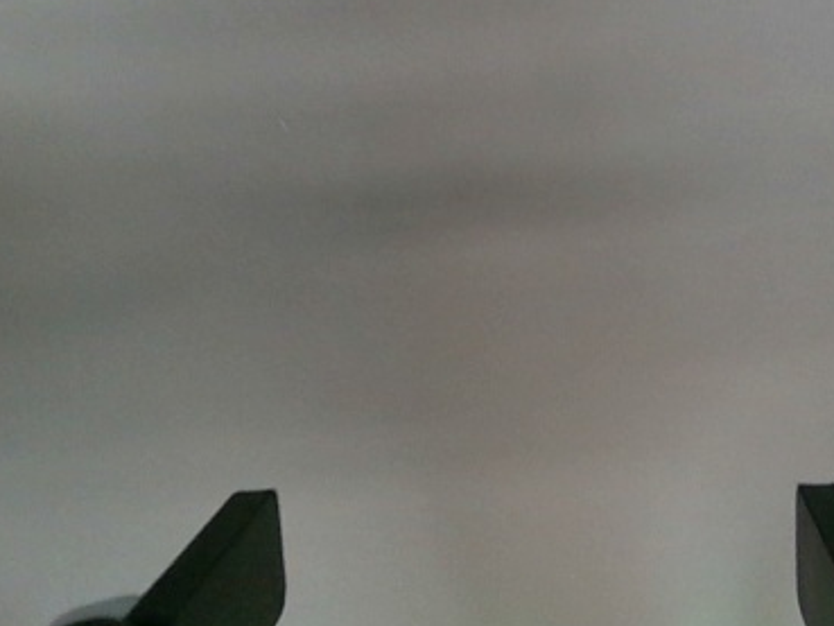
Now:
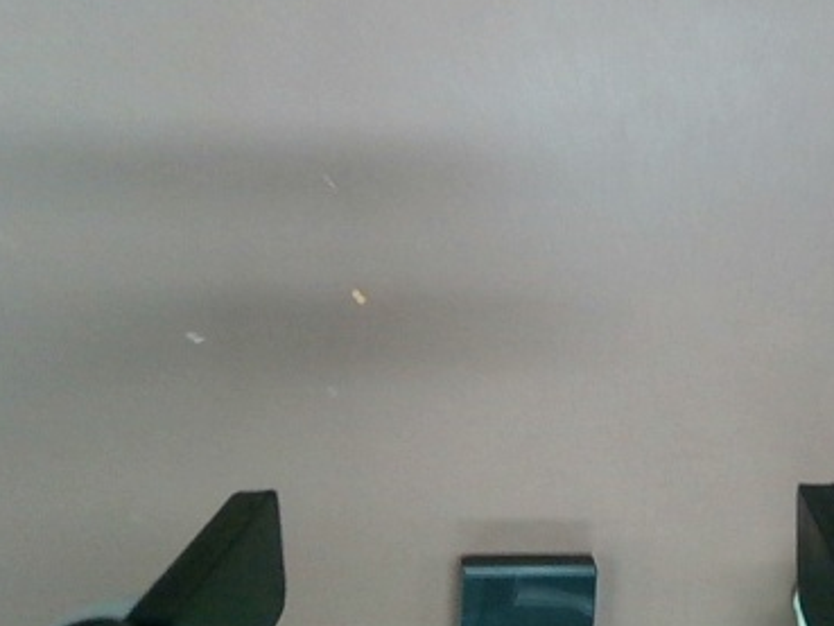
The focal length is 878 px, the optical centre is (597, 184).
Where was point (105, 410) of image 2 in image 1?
[235, 17]
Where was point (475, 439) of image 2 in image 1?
[600, 13]
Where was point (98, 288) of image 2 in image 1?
out of view
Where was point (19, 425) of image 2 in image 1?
[163, 40]
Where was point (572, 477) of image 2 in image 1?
[708, 47]
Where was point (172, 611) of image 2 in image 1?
on the gripper
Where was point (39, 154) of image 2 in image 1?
out of view
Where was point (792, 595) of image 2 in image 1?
out of view
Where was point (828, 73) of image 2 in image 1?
out of view
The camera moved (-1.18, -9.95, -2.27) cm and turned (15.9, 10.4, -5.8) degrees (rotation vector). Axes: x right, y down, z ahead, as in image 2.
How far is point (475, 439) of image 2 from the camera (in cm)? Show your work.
Match in image 1: (600, 13)
Lens distortion: small
Corrected for the turn = (600, 13) rotated by (-15.9, -10.4, 5.8) degrees = (444, 252)
Shift in y = 252 - 439 = -187 px
Pixels from centre = 252 - 184 = 68 px
Depth = (focal length · move down - pixels from centre · move ahead) / shift = (878 · (-9.95) - 68 · (-2.27)) / (-187) = (-8736.1 - (-154.36)) / (-187) = -8581.74 / (-187) = 45.9 cm
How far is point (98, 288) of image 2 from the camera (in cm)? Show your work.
Match in image 1: out of view, so can't triangulate
Depth ≈ 42.1 cm
